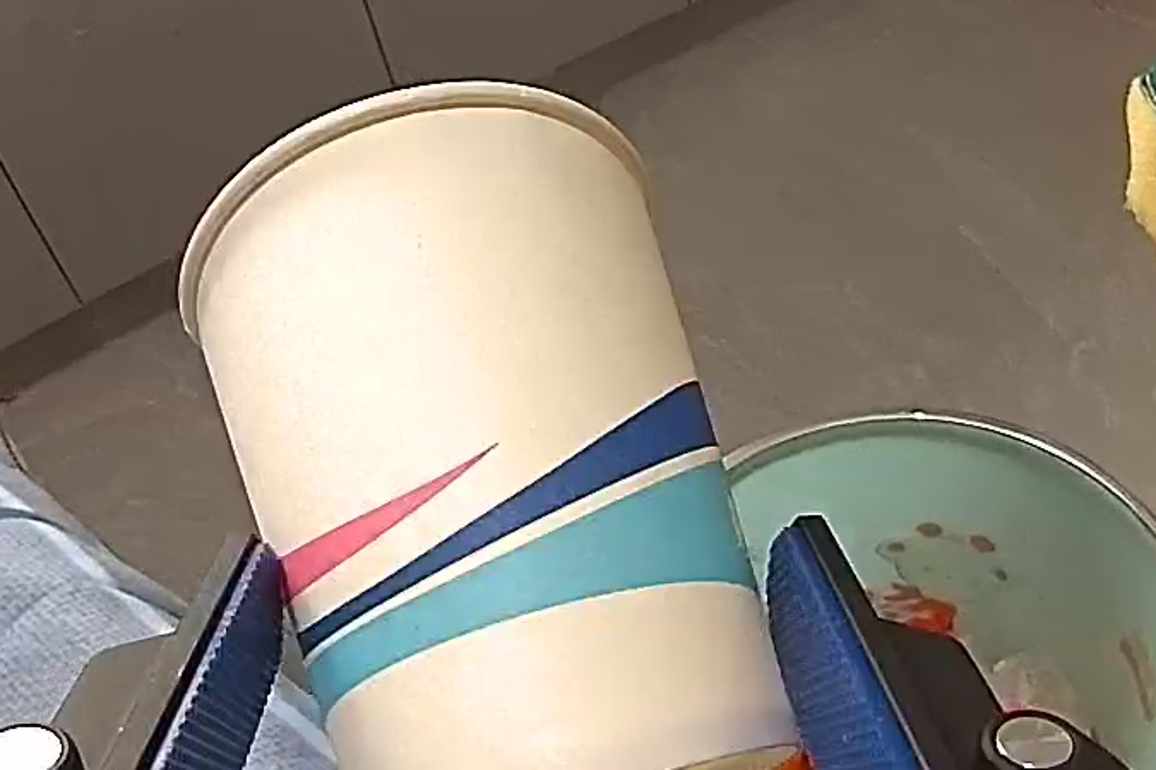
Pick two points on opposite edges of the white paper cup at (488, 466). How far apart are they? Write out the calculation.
Actual size ≈ 5.4 cm
Endpoints: (257, 531), (705, 407)
Apparent size = sqrt((705 - 257)^2 + (531 - 407)^2) = 465 px
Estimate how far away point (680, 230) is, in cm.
111.8
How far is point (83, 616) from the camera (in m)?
0.27
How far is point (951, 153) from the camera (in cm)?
111.5
